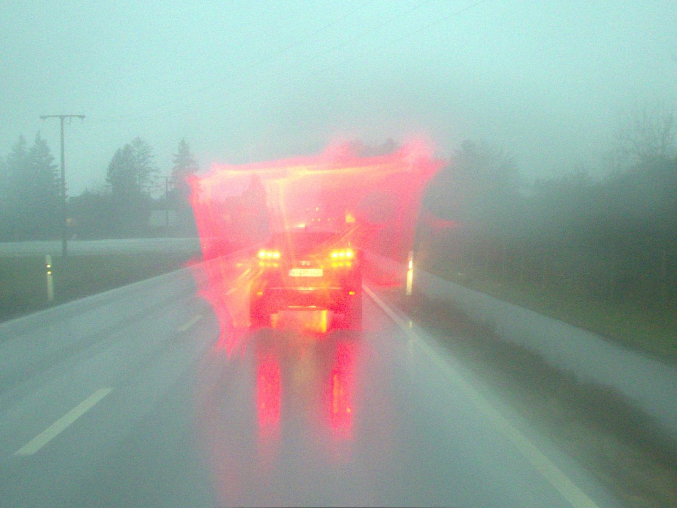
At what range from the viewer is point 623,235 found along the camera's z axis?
3853cm

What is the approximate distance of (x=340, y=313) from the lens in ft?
70.7

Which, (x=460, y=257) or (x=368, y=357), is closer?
(x=368, y=357)

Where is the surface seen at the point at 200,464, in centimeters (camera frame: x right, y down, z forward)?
(-89, 135, 935)

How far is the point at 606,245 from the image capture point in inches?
1518

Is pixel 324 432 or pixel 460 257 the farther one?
pixel 460 257

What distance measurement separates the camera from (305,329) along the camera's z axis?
70.6 ft

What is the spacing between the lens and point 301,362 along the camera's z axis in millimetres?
21548

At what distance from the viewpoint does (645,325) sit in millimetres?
25966

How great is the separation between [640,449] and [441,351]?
6833 mm

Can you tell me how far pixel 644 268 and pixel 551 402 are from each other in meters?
19.3

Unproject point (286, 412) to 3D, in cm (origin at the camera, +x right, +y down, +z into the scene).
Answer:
(-77, 232, 2143)

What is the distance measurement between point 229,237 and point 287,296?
4.01ft

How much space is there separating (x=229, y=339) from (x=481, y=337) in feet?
12.7

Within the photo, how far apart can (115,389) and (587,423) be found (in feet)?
14.2

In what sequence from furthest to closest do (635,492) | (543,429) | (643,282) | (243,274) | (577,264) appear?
(577,264) → (643,282) → (243,274) → (543,429) → (635,492)

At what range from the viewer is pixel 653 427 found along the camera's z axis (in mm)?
12020

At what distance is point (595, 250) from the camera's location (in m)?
40.9

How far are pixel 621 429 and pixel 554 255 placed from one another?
117 feet

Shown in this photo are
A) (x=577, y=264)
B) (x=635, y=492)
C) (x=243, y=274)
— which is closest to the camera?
(x=635, y=492)

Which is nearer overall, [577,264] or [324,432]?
[324,432]

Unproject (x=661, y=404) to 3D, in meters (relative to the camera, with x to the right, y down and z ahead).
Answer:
(2.76, 1.28, 12.42)

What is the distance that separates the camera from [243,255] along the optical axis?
21.4 meters
